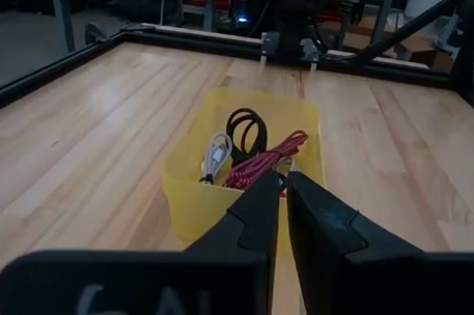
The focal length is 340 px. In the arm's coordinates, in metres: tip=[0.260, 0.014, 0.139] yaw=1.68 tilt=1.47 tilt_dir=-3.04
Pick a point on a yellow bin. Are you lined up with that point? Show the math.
Yellow bin: at (199, 201)
Spot straight below the gripper: below the picture
Error right in the picture ≈ -0.043 m
Error up in the picture ≈ 0.115 m
Picture right, in the arm's axes = (cos(yaw), sin(yaw)) = (cos(1.68), sin(1.68)) = (-0.109, 0.994)
Picture up, in the arm's axes = (-sin(yaw), cos(yaw)) = (-0.994, -0.109)
Move = error right × picture right + error up × picture up = -0.043 × (-0.109, 0.994) + 0.115 × (-0.994, -0.109) = (-0.110, -0.055) m
New position = tip + move = (0.260, 0.014) + (-0.110, -0.055) = (0.150, -0.041) m
Distance to move = √((-0.110)² + (-0.055)²) = 0.123 m
Lined up (within 0.02 m)? 0.123 ≥ 0.02, so no
